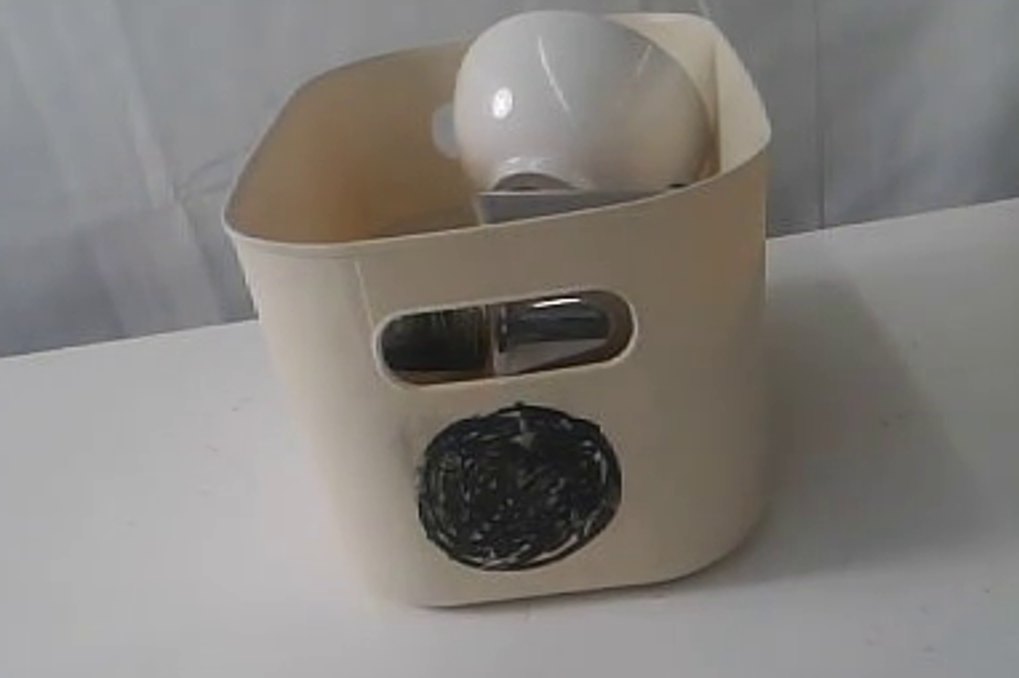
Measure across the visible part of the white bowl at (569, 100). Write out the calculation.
True span: about 10.2 cm
Edges: (454, 98), (702, 102)
Span in pixels = sqrt((702 - 454)^2 + (102 - 98)^2) = 248 px
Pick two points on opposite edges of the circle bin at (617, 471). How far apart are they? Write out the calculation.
True span: about 15.7 cm
Edges: (273, 357), (763, 279)
Span in pixels = sqrt((763 - 273)^2 + (357 - 279)^2) = 496 px
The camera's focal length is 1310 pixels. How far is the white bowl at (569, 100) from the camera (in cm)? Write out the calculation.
Depth = focal length * true span / span in pixels = 1310 * 10.2 / 248 = 53.9 cm
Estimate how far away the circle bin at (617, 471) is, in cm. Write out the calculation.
Depth = focal length * true span / span in pixels = 1310 * 15.7 / 496 = 41.5 cm
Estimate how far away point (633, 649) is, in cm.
42.8
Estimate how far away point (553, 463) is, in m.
0.42
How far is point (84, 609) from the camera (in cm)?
50.5
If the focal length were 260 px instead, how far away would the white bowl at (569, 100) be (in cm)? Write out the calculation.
Depth = focal length * true span / span in pixels = 260 * 10.2 / 248 = 10.7 cm
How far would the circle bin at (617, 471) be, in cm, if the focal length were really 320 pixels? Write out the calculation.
Depth = focal length * true span / span in pixels = 320 * 15.7 / 496 = 10.1 cm
